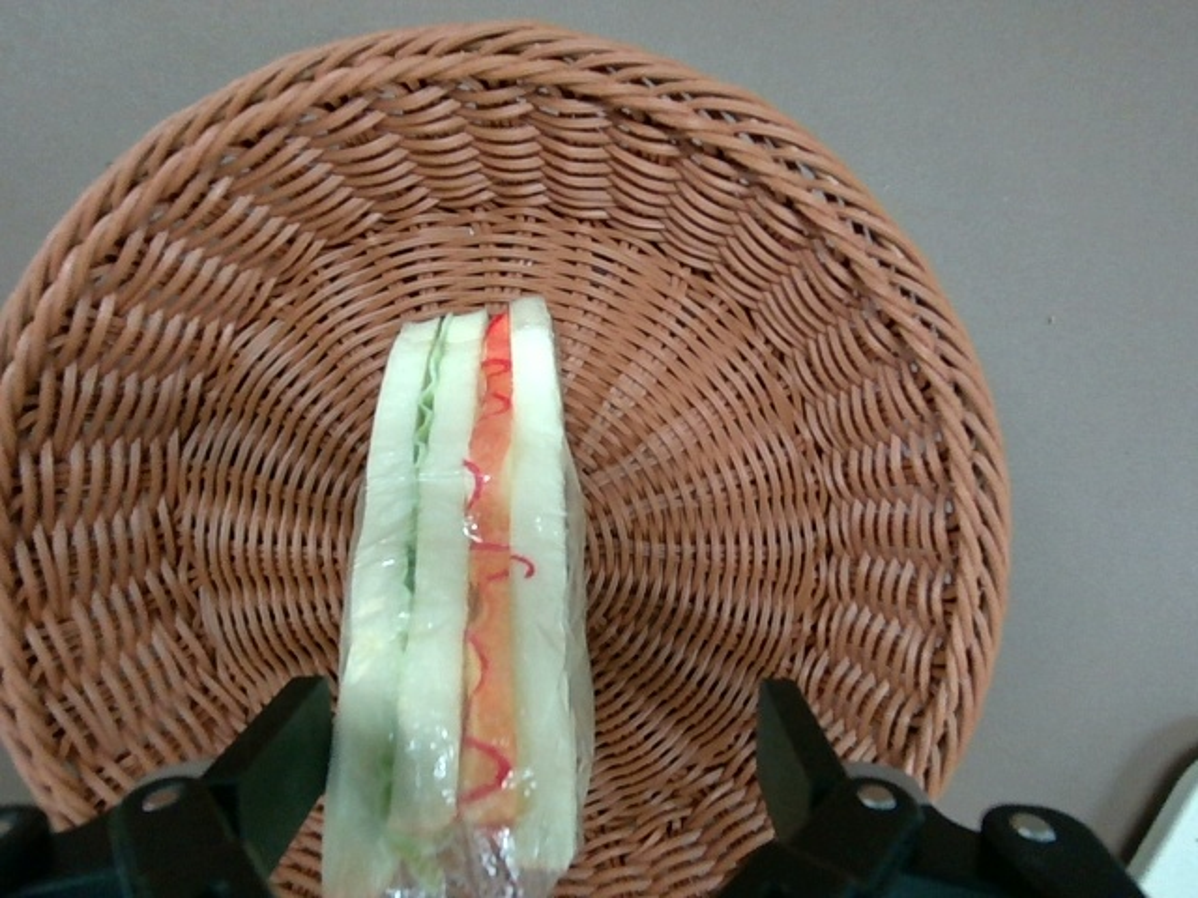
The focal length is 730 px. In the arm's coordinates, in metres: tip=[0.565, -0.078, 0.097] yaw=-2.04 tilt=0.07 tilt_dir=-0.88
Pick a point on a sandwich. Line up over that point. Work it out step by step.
Sandwich: pixel (461, 616)
Going straight down, the gripper lands at: (550, 691)
Gap right in the picture ≈ -0.018 m
Gap up in the picture ≈ 0.020 m
Picture right, in the arm's axes = (cos(yaw), sin(yaw)) = (cos(-2.04), sin(-2.04)) = (-0.452, -0.892)
Picture up, in the arm's axes = (-sin(yaw), cos(yaw)) = (0.892, -0.452)
Move = gap right × picture right + gap up × picture up = -0.018 × (-0.452, -0.892) + 0.020 × (0.892, -0.452) = (0.026, 0.007) m
Target = tip + move = (0.565, -0.078) + (0.026, 0.007) = (0.591, -0.071) m
Distance to move = √(0.026² + 0.007²) = 0.027 m
Lined up already (within 0.02 m)? 0.027 ≥ 0.02, so no
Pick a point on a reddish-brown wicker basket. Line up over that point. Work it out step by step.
Reddish-brown wicker basket: pixel (787, 376)
Going straight down, the gripper lands at: (550, 691)
Gap right in the picture ≈ 0.076 m
Gap up in the picture ≈ 0.071 m
Picture right, in the arm's axes = (cos(yaw), sin(yaw)) = (cos(-2.04), sin(-2.04)) = (-0.452, -0.892)
Picture up, in the arm's axes = (-sin(yaw), cos(yaw)) = (0.892, -0.452)
Move = gap right × picture right + gap up × picture up = 0.076 × (-0.452, -0.892) + 0.071 × (0.892, -0.452) = (0.029, -0.100) m
Target = tip + move = (0.565, -0.078) + (0.029, -0.100) = (0.594, -0.178) m
Distance to move = √(0.029² + (-0.100)²) = 0.104 m
Lined up already (within 0.02 m)? 0.104 ≥ 0.02, so no
